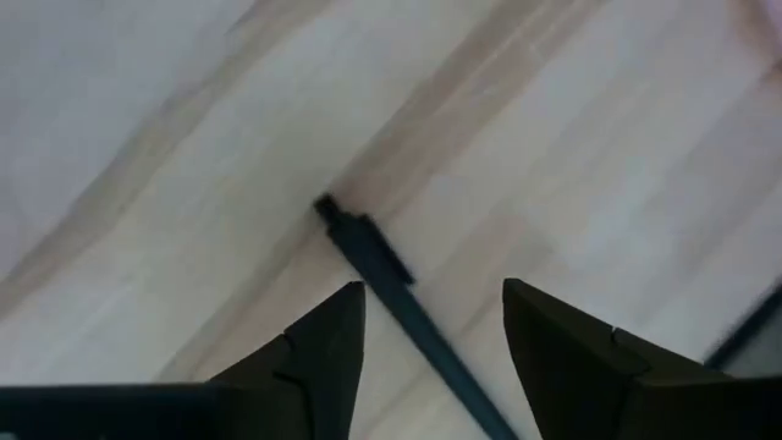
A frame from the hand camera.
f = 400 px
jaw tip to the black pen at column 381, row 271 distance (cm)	2.3
